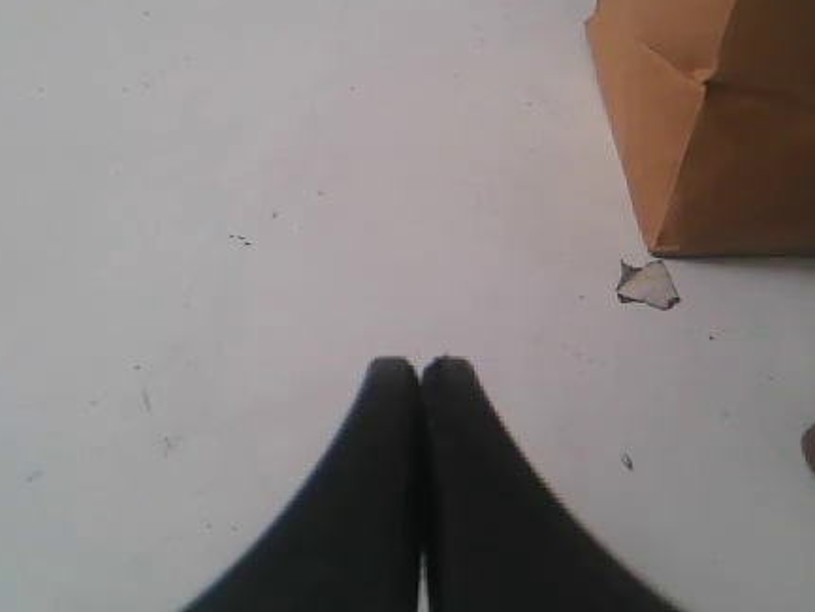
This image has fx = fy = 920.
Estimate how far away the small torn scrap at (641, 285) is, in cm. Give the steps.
Physical span ≈ 1.8 cm
Opposite edges: (618, 285), (672, 285)
Span in pixels = 672 − 618 = 54 px
Depth = focal length × physical span / span in pixels = 920 × 1.8 / 54 = 30.7 cm
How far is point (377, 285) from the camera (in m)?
0.310
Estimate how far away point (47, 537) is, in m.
0.242
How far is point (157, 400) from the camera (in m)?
0.274
